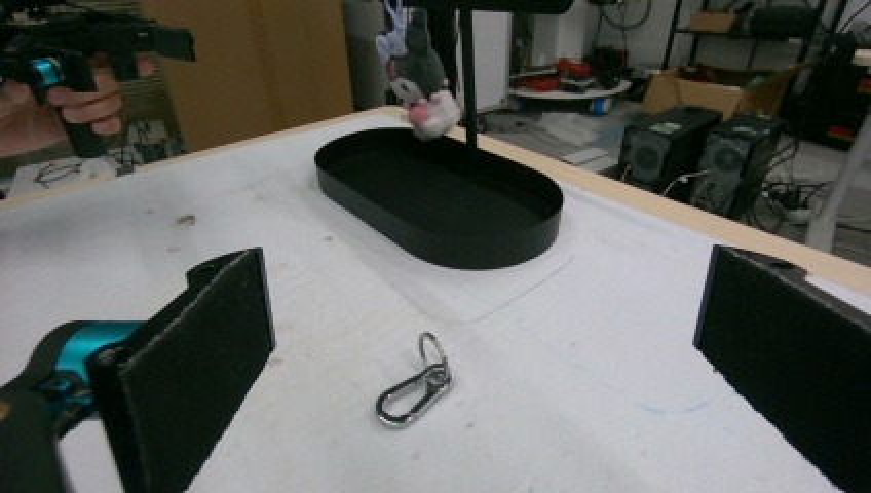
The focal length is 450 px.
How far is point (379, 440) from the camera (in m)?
0.229
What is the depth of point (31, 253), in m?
0.397
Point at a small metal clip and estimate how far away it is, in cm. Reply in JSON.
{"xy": [436, 374], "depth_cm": 25.9}
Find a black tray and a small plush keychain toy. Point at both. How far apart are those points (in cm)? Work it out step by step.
Black tray: at (467, 212), depth ≈ 42.8 cm
Small plush keychain toy: at (407, 54), depth ≈ 46.8 cm
Offset across the image ≈ 18.0 cm
Depth offset = 46.8 - 42.8 = 4.0 cm
Straight-line distance = sqrt(offset across the image^2 + depth offset^2) = sqrt(18.0^2 + 4.0^2) = 18.4 cm
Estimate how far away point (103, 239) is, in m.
0.413
